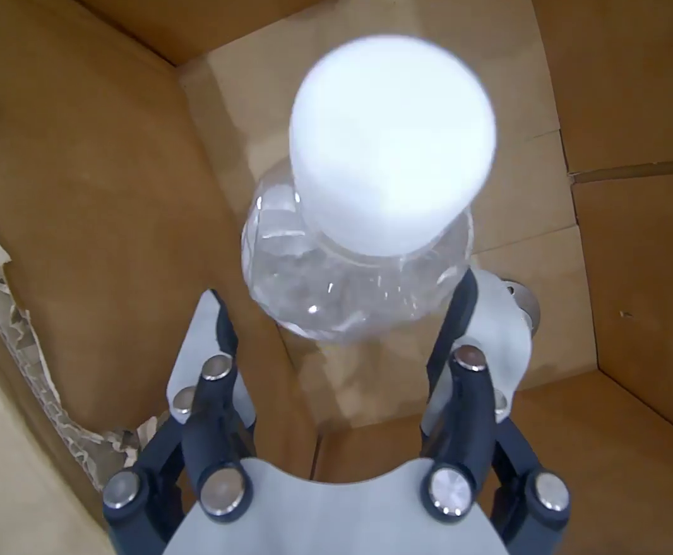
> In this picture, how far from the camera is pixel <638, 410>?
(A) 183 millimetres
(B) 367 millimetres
A
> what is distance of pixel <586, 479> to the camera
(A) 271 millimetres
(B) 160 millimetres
B
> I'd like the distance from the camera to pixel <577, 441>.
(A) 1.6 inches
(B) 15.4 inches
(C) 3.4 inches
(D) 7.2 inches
D
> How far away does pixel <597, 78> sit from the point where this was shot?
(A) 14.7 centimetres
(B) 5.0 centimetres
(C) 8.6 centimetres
A
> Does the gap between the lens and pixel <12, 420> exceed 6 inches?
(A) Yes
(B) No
B
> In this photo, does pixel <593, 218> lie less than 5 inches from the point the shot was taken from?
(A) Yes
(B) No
B
